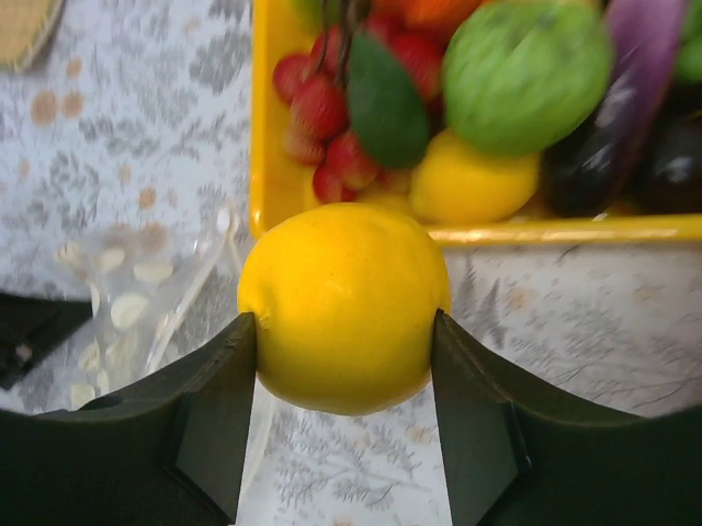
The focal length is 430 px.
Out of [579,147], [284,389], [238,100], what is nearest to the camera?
[284,389]

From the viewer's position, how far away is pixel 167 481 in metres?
0.068

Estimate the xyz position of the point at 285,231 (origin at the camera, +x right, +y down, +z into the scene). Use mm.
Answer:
(-23, -12, 148)

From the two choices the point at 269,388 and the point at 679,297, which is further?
the point at 679,297

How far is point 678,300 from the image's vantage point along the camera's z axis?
26.9cm

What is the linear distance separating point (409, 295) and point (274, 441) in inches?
10.40

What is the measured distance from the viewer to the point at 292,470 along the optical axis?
0.344 meters

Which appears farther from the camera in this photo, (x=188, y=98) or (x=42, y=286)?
(x=42, y=286)

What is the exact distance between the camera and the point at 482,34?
0.186 meters

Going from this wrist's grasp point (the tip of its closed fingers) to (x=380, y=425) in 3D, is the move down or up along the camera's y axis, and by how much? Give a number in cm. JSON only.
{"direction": "down", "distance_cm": 10.0}

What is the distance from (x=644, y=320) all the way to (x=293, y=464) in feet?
0.901

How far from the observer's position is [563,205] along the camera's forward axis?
237mm

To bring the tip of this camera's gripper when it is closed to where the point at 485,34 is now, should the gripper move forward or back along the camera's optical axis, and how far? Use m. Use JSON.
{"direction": "forward", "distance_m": 0.036}

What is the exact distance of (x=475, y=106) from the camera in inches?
7.58

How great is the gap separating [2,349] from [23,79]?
0.315 metres

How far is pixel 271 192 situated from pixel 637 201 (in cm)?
22.7

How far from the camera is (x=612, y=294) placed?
28.1 cm

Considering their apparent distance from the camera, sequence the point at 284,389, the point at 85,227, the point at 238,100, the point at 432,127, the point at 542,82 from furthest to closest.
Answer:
the point at 85,227 > the point at 238,100 > the point at 432,127 > the point at 542,82 > the point at 284,389

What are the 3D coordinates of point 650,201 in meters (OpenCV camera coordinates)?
(0.167, -0.037, 0.237)

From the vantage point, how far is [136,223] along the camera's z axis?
1.323ft

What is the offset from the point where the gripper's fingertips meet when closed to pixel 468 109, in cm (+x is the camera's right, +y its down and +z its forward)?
(5.5, -9.2, 4.6)

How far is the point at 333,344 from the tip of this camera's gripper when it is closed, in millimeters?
21

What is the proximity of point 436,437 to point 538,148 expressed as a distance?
0.210m

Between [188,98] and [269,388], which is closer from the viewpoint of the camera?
[269,388]

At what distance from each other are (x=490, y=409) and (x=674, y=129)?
23.4 centimetres

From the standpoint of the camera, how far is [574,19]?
0.608ft

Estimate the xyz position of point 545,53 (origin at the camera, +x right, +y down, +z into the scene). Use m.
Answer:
(0.081, -0.089, 0.177)
